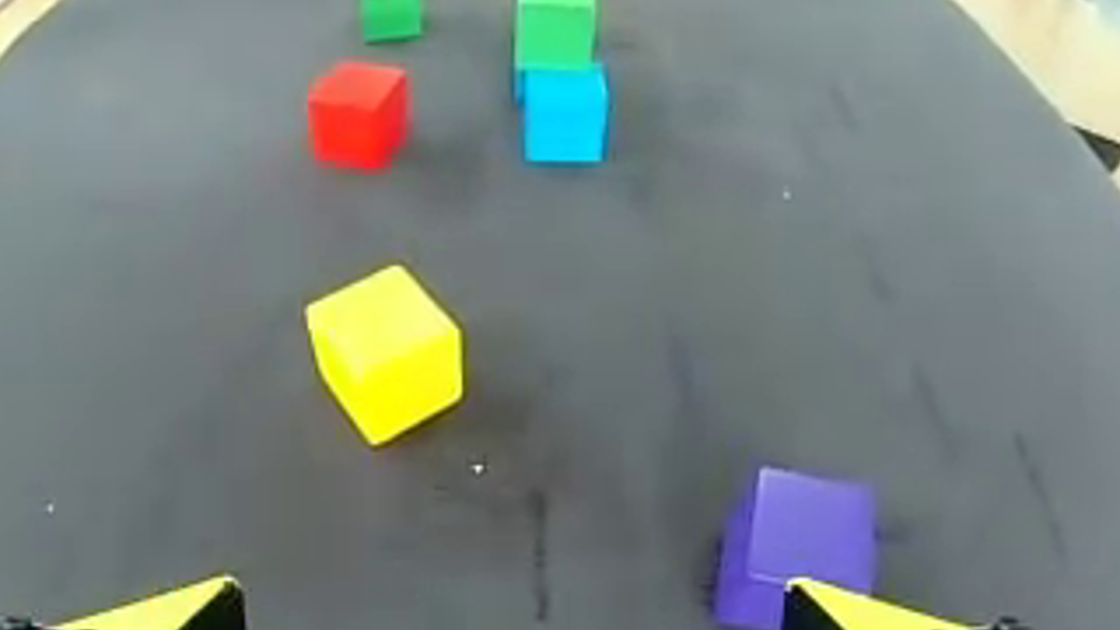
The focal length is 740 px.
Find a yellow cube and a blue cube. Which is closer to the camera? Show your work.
Yellow cube: at (390, 348), depth ~ 18.0 cm
Blue cube: at (568, 103), depth ~ 26.9 cm
Compare the depths: 18.0 < 26.9
Closer: yellow cube
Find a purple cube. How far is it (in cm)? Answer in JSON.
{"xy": [792, 530], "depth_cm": 15.1}
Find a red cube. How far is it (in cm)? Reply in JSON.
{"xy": [358, 103], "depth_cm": 25.8}
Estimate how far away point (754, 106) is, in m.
0.320
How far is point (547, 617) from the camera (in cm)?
16.7
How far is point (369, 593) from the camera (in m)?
0.168
